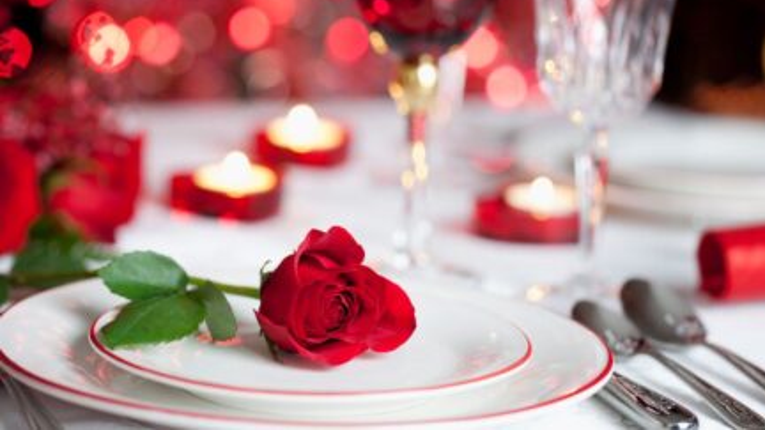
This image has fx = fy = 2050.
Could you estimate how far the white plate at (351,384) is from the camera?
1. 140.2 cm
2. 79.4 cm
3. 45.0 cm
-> 2
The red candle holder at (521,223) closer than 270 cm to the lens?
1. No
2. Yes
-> 2
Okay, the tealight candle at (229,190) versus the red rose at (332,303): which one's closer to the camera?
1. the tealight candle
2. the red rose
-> 2
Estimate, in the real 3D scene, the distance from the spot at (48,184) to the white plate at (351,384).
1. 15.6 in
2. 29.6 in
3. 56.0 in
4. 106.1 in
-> 1
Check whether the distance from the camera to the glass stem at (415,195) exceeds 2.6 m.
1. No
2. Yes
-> 1
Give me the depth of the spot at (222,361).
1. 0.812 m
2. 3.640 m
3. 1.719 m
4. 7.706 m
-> 1
